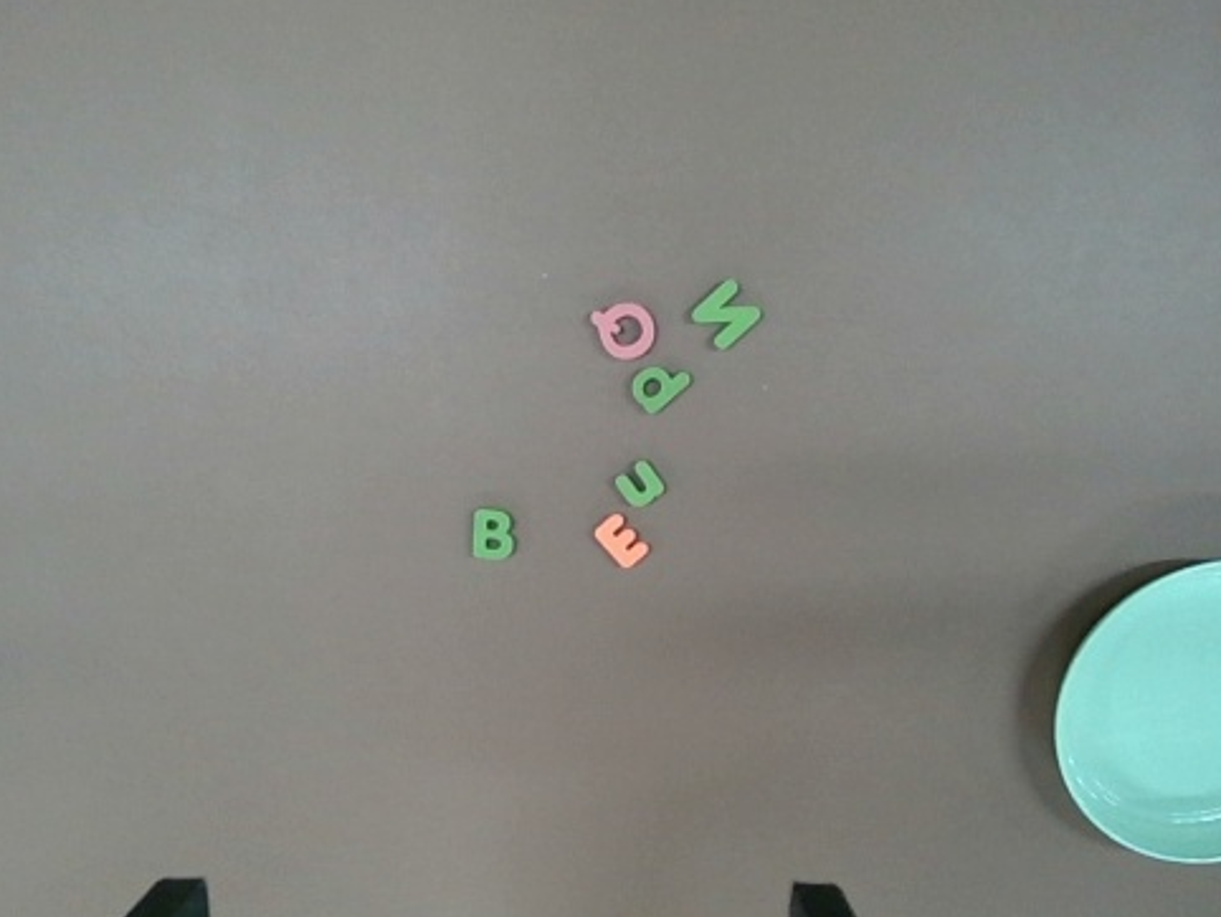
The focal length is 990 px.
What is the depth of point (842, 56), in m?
0.553
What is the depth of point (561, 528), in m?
0.616
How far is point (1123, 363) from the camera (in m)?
0.583
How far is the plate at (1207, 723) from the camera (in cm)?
64.9
